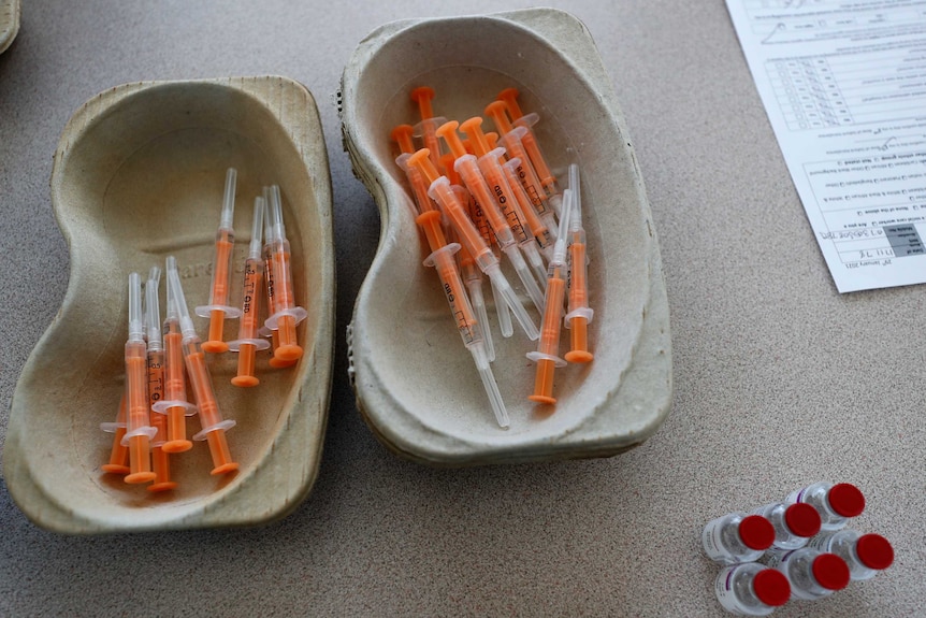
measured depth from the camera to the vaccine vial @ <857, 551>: 15.2 in
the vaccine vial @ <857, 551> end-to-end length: 1.6 in
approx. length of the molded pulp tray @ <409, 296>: 9.5 in
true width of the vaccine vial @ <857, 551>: 0.9 in
